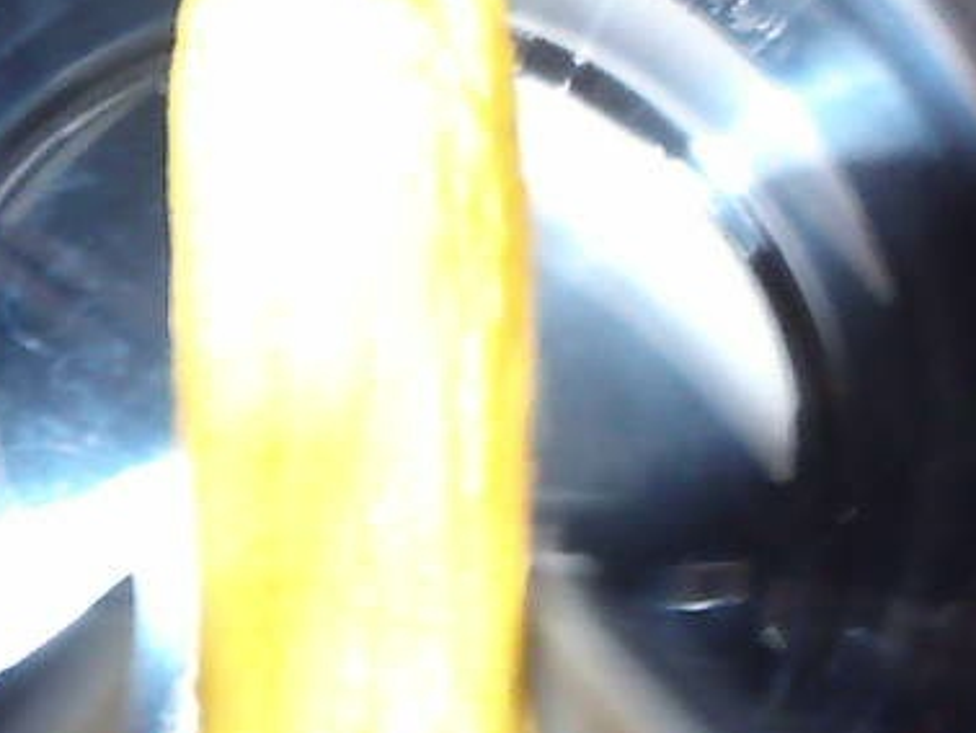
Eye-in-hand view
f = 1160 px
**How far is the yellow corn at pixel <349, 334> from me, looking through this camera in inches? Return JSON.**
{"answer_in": 4.1}

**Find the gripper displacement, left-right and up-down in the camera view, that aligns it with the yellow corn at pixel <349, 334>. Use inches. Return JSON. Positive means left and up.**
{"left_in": 0.0, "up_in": 1.4}

